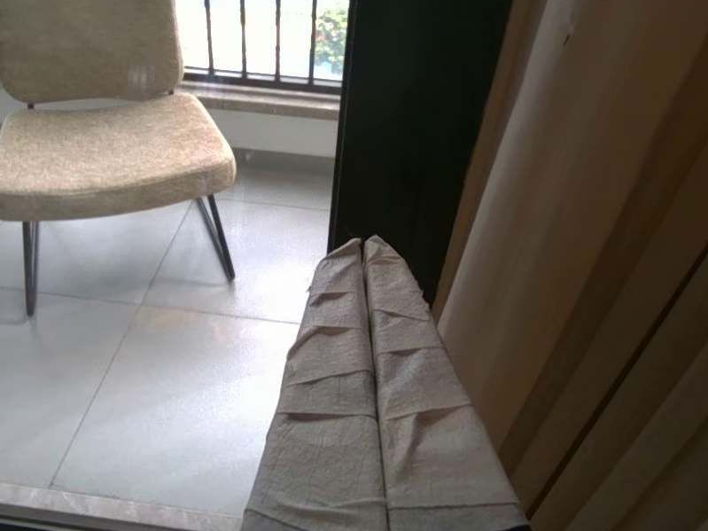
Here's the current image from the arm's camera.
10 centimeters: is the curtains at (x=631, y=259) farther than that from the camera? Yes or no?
yes
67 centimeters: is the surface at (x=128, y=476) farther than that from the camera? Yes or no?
yes
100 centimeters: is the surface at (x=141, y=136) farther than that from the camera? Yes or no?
yes
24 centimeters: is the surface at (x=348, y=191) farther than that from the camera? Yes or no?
yes
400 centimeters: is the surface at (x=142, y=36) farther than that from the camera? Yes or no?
no
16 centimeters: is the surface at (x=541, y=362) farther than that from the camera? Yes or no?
yes
